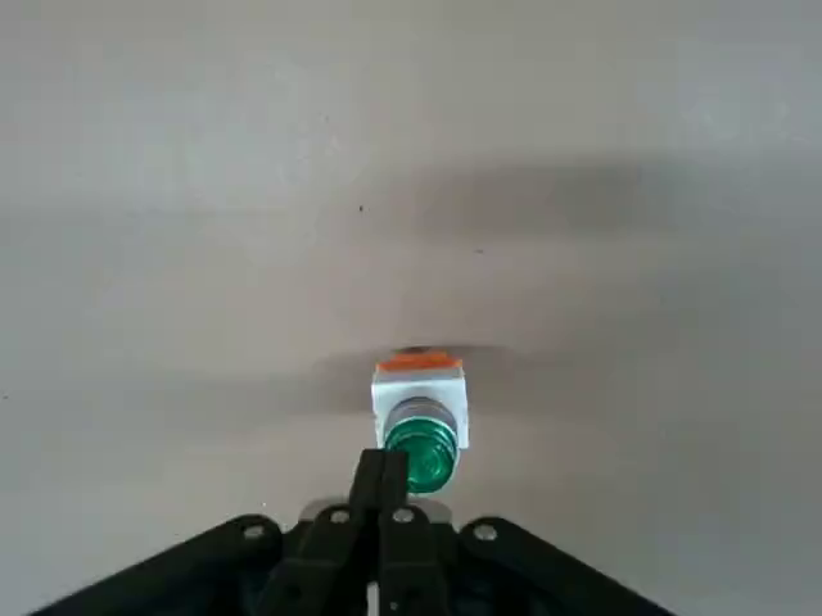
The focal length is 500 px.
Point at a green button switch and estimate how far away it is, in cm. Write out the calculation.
Position in the image: (429, 442)
Endpoints: (408, 419), (444, 484)
Apparent size = √((444 - 408)² + (484 - 419)²) = 74 px
Physical size ≈ 2.4 cm
Depth = focal length × physical size / apparent size = 500 × 2.4 / 74 = 16.2 cm
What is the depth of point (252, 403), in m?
0.243
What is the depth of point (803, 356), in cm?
23.2
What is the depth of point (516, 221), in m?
0.219
